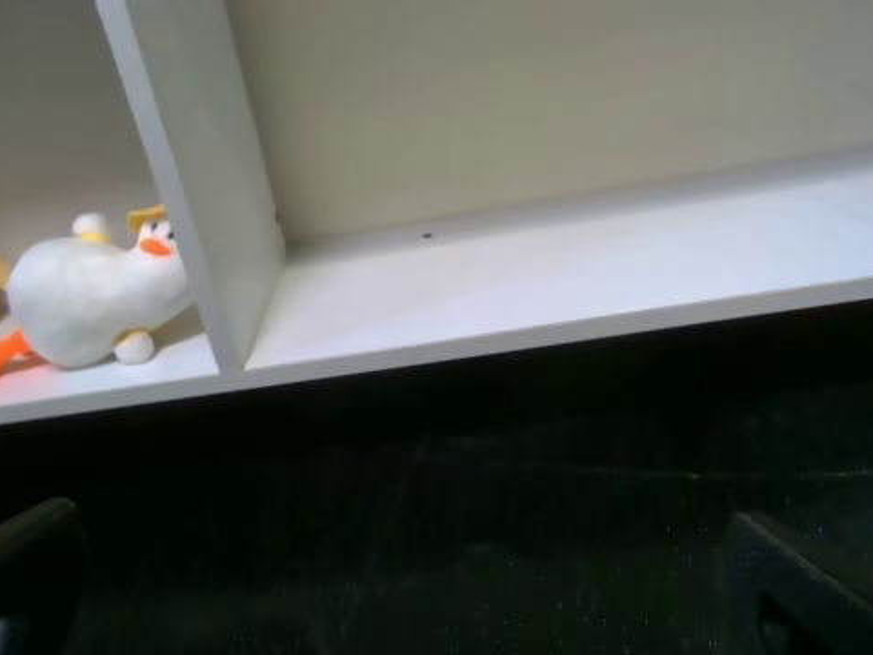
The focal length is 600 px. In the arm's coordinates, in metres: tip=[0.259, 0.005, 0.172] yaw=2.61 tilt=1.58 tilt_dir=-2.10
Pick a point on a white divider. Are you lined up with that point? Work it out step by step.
White divider: at (168, 35)
Going straight down, the gripper lands: below the picture
Error right in the picture ≈ -0.084 m
Error up in the picture ≈ 0.242 m
Picture right, in the arm's axes = (cos(yaw), sin(yaw)) = (cos(2.61), sin(2.61)) = (-0.862, 0.507)
Picture up, in the arm's axes = (-sin(yaw), cos(yaw)) = (-0.507, -0.862)
Move = error right · picture right + error up · picture up = -0.084 · (-0.862, 0.507) + 0.242 · (-0.507, -0.862) = (-0.050, -0.251) m
New position = tip + move = (0.259, 0.005) + (-0.050, -0.251) = (0.209, -0.246) m
Distance to move = √((-0.050)² + (-0.251)²) = 0.256 m
Lined up (within 0.02 m)? 0.256 ≥ 0.02, so no
